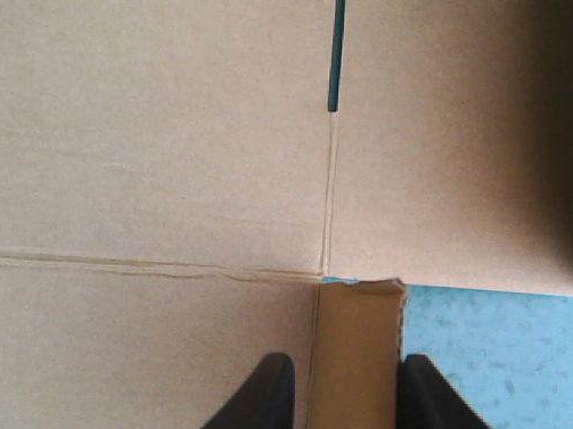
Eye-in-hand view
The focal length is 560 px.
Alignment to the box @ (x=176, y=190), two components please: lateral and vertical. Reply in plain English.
Move the gripper 0.057 meters to the left and 0.024 meters up.
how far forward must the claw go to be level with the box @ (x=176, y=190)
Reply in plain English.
Close to 0.081 meters.
